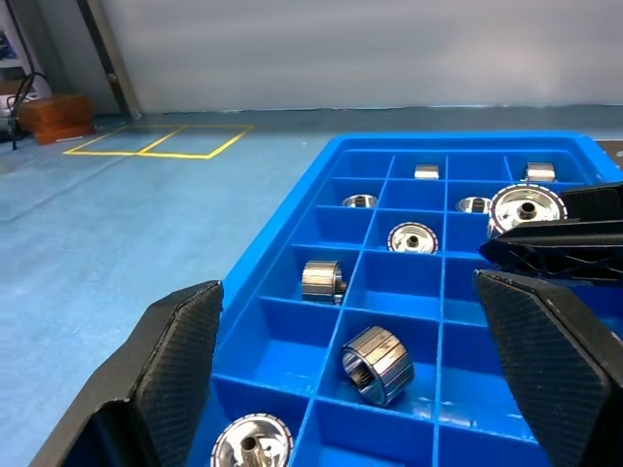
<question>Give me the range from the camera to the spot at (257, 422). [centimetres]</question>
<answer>Depth: 16 cm.</answer>
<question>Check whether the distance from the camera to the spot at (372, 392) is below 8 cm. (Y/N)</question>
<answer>N</answer>
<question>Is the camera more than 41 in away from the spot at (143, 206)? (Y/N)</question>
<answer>N</answer>
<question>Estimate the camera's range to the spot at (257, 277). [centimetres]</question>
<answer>Around 21 cm.</answer>
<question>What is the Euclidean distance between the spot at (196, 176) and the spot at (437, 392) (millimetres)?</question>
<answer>Estimated: 412 mm.</answer>
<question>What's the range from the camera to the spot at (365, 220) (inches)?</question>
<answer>It's 11 in away.</answer>
